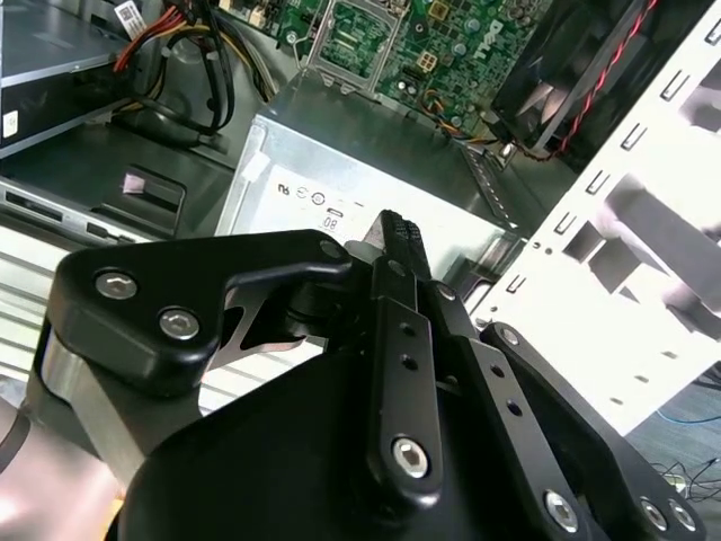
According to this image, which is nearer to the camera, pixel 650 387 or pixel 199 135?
pixel 199 135

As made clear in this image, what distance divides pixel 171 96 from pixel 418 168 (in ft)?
0.715

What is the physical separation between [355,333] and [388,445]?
0.044 meters

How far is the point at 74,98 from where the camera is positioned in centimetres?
26.2

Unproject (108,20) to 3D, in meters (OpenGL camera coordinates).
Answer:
(-0.176, 0.174, -0.310)

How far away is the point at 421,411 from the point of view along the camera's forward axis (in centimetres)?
7.3

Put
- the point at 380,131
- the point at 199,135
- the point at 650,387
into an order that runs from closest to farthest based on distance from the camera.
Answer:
the point at 380,131, the point at 199,135, the point at 650,387

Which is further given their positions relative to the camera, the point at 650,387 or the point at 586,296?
the point at 650,387

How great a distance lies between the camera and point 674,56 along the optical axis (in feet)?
0.546

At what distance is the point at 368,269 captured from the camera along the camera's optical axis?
123 millimetres

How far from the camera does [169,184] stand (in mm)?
220

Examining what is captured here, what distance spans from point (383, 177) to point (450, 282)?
6.7cm

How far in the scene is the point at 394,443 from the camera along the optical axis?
65 millimetres

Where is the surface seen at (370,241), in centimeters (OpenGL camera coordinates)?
(0.4, 0.9, -15.6)

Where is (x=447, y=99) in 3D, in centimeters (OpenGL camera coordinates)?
(6.5, 12.3, -32.6)

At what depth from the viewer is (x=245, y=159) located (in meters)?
0.209

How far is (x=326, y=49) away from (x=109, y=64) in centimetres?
14.2

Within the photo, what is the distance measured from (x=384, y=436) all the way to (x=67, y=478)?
1.490ft

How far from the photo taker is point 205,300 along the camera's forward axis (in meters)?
0.081

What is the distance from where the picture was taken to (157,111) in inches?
13.29

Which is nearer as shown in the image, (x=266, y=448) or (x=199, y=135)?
(x=266, y=448)

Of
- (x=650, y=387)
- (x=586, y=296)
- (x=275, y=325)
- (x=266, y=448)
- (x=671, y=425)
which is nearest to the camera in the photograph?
(x=266, y=448)
